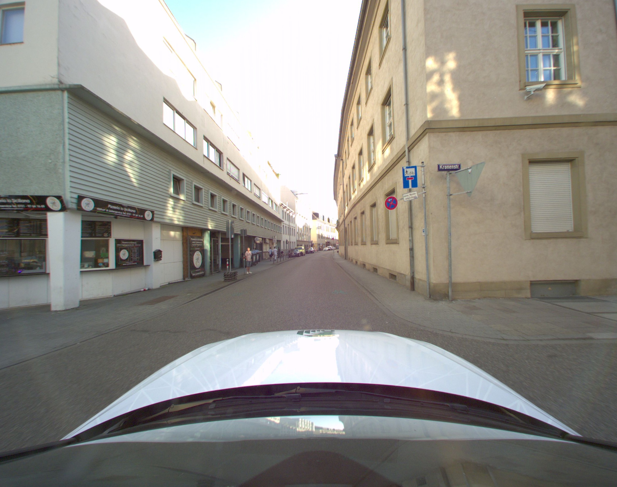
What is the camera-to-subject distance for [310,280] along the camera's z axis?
11.0 metres

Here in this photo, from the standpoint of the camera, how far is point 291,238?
51.6 metres

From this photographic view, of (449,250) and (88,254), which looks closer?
(449,250)

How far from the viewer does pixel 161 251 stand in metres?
10.4

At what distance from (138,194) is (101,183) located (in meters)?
1.56

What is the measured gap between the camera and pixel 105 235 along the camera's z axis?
27.7 ft

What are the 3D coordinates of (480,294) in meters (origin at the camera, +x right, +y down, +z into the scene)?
(4.70, 1.44, 6.47)

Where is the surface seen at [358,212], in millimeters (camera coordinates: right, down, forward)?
(3412, -2155, 17161)

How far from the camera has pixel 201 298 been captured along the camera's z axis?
303 inches

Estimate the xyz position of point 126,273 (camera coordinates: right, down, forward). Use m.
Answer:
(-7.36, 1.22, 9.13)

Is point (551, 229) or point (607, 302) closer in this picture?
point (607, 302)

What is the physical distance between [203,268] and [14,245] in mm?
7849

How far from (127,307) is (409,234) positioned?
913 cm

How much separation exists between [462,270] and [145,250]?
12.1 meters

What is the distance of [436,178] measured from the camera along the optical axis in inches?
259

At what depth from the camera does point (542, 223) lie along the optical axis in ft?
21.9

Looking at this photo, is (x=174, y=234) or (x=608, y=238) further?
(x=174, y=234)

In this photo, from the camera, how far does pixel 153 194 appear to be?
993cm

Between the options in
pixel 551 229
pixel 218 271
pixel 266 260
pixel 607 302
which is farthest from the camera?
pixel 266 260

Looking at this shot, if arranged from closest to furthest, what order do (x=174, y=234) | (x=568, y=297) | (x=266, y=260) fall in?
(x=568, y=297), (x=174, y=234), (x=266, y=260)

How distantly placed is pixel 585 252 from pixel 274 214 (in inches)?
1186

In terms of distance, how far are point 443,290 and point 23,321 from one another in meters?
10.9

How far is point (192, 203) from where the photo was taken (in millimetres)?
12886
